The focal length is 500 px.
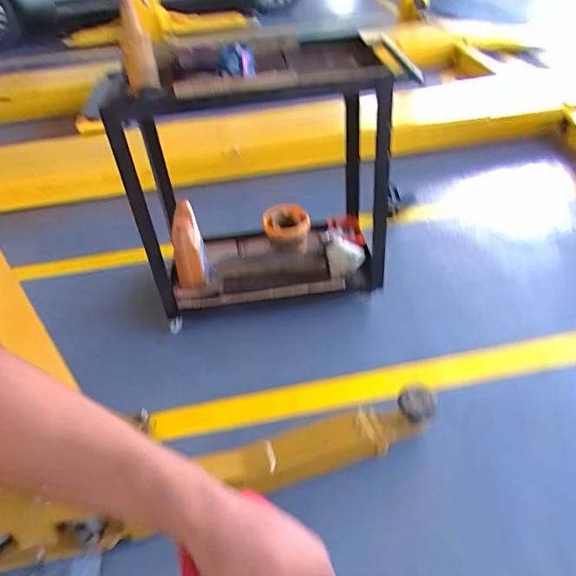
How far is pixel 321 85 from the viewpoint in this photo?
4.042ft

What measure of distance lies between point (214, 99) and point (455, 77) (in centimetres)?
155.4

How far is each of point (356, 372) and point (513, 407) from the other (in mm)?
468

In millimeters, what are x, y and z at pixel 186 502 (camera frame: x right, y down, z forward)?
(-67, 142, 328)

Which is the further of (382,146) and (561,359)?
(561,359)

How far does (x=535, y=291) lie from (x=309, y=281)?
765 mm

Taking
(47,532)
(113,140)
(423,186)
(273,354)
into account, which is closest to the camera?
(47,532)

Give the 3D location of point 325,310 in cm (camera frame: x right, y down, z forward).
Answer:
(12.5, 7.3, 164.1)

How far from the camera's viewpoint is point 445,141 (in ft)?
7.359

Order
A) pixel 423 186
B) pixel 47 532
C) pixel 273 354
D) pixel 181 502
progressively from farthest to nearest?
pixel 423 186 > pixel 273 354 > pixel 47 532 > pixel 181 502

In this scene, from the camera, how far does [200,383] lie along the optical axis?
1.691 meters

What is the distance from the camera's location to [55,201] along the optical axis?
2466mm

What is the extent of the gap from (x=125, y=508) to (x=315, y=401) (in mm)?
1181

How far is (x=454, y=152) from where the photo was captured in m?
2.297

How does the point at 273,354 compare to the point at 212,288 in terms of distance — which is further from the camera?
the point at 212,288

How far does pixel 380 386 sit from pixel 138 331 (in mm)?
876

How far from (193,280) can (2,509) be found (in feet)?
3.112

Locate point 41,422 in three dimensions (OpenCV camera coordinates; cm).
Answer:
(-16.7, 9.0, 33.4)

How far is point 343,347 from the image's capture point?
63.69 inches

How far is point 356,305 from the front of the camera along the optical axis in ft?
5.396

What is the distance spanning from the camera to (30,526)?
1147mm

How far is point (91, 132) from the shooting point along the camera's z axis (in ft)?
8.614

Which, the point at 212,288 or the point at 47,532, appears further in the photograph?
the point at 212,288
